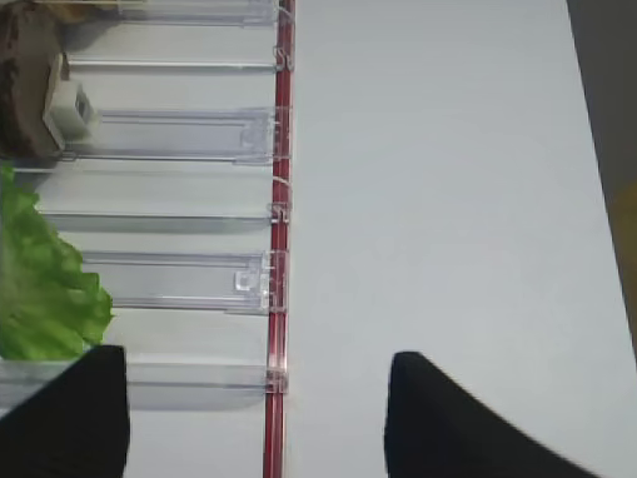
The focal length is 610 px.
Where does the green lettuce leaf sit laterally compared with the fingertips?
Left 10.8 cm
Could you estimate how far the green lettuce leaf is from the camera?
31.4 cm
How much approach distance remains between the fingertips and the red strip?
21.6 cm
how far left or right do the fingers have to go to be in line with the red strip
Right 0.9 cm
